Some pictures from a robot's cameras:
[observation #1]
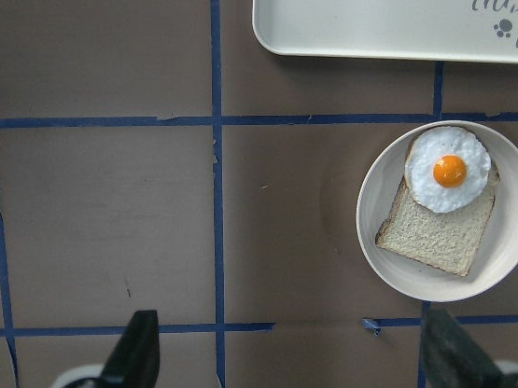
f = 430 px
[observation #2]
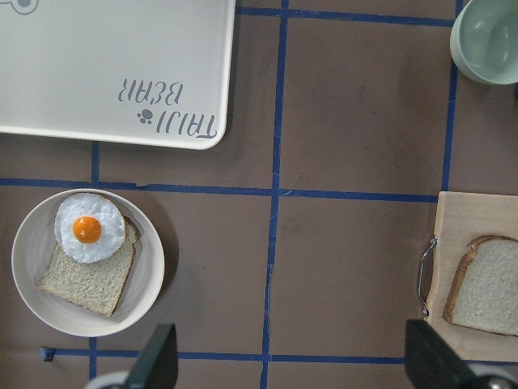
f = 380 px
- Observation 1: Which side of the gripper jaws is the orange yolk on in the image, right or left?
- Right.
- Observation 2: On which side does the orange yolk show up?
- Left.
